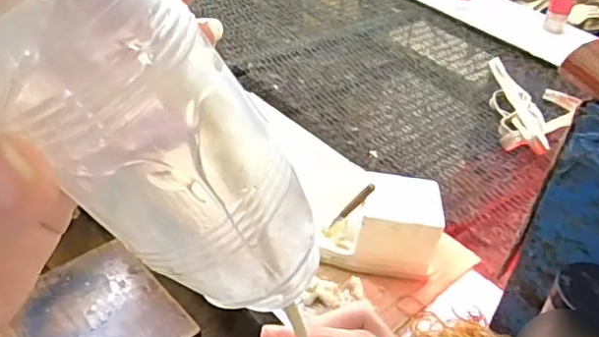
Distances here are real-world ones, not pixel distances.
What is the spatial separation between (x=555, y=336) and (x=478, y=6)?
123.8 cm

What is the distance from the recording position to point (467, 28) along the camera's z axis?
5.299ft

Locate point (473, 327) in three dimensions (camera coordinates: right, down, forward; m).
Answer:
(0.226, 0.205, 0.745)

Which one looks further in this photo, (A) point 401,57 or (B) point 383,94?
(A) point 401,57

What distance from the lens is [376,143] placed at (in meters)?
1.12

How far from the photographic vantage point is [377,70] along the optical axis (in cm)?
138.8

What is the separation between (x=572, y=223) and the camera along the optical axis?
60.3 centimetres

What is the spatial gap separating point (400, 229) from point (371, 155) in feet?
1.10

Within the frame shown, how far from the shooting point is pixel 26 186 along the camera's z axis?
11.6cm

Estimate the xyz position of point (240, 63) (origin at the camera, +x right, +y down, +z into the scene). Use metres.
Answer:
(-0.131, -0.239, 1.287)

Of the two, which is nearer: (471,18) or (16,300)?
(16,300)

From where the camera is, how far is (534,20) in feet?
5.29

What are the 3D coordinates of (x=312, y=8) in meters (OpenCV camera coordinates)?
(0.039, -0.466, 1.642)

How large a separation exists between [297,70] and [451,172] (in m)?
0.45

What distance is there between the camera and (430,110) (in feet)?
4.10

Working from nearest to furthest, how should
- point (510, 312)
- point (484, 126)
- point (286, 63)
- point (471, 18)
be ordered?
1. point (510, 312)
2. point (484, 126)
3. point (286, 63)
4. point (471, 18)

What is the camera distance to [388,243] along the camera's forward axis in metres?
0.79

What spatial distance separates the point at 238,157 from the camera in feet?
0.52

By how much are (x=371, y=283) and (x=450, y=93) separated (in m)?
0.67

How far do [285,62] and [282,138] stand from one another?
44.2cm

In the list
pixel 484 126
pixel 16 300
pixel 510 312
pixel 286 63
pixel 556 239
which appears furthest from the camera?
pixel 286 63

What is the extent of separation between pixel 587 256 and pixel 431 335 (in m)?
0.23
